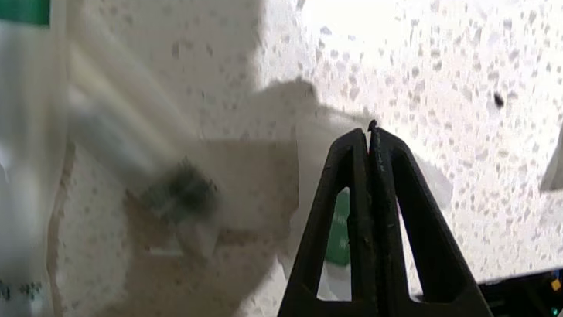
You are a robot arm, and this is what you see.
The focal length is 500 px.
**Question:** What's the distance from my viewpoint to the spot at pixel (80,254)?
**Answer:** 8.7 inches

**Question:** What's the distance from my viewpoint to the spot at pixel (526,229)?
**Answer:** 8.8 inches

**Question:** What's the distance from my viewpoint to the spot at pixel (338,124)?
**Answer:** 8.1 inches

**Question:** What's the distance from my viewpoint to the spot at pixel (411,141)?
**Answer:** 8.2 inches

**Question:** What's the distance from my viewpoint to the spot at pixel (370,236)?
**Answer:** 3.7 inches

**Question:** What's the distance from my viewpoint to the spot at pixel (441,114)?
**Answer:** 8.1 inches

